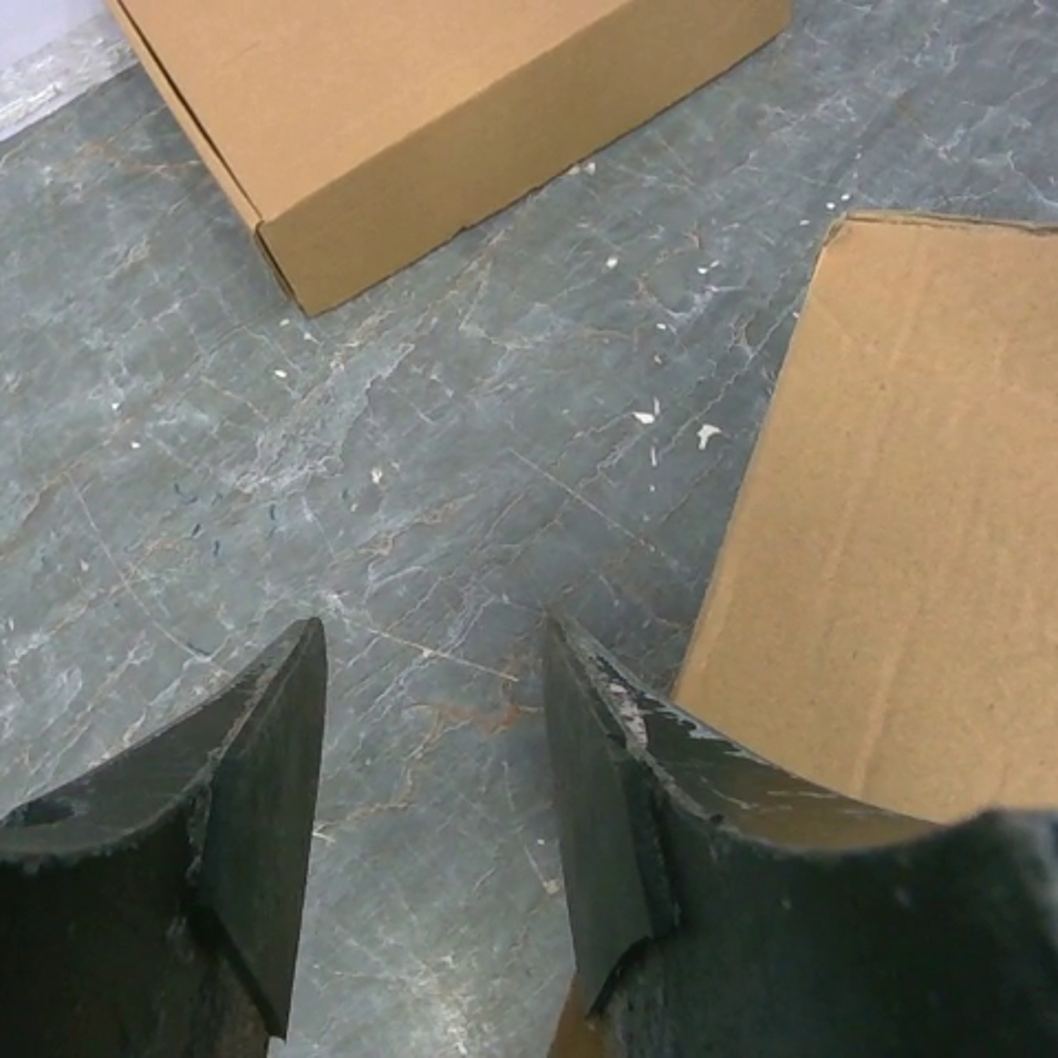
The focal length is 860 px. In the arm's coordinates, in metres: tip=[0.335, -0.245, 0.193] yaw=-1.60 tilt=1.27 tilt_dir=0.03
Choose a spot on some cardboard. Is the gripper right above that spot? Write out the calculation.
Cardboard: pixel (911, 638)
Spot straight below the gripper: (512, 762)
Error right in the image: about 0.078 m
Error up in the image: about -0.005 m, ignoring height (the point only appears above the landing spot because of the viewpoint)
Image right, in the arm's axes = (cos(yaw), sin(yaw)) = (cos(-1.60), sin(-1.60)) = (-0.029, -1.000)
Image up, in the arm's axes = (-sin(yaw), cos(yaw)) = (1.000, -0.029)
Move = error right * image right + error up * image up = 0.078 * (-0.029, -1.000) + (-0.005) * (1.000, -0.029) = (-0.007, -0.078) m
Target = tip + move = (0.335, -0.245) + (-0.007, -0.078) = (0.328, -0.323) m
Length of the move = sqrt((-0.007)^2 + (-0.078)^2) = 0.078 m
Lined up (within 0.02 m)? 0.078 >= 0.02, so no
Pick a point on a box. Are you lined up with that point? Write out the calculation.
Box: pixel (362, 131)
Spot straight below the gripper: (512, 762)
Error right in the image: about -0.044 m
Error up in the image: about 0.233 m
Image right, in the arm's axes = (cos(yaw), sin(yaw)) = (cos(-1.60), sin(-1.60)) = (-0.029, -1.000)
Image up, in the arm's axes = (-sin(yaw), cos(yaw)) = (1.000, -0.029)
Move = error right * image right + error up * image up = -0.044 * (-0.029, -1.000) + 0.233 * (1.000, -0.029) = (0.234, 0.037) m
Target = tip + move = (0.335, -0.245) + (0.234, 0.037) = (0.569, -0.208) m
Length of the move = sqrt(0.234^2 + 0.037^2) = 0.237 m
Lined up (within 0.02 m)? 0.237 >= 0.02, so no
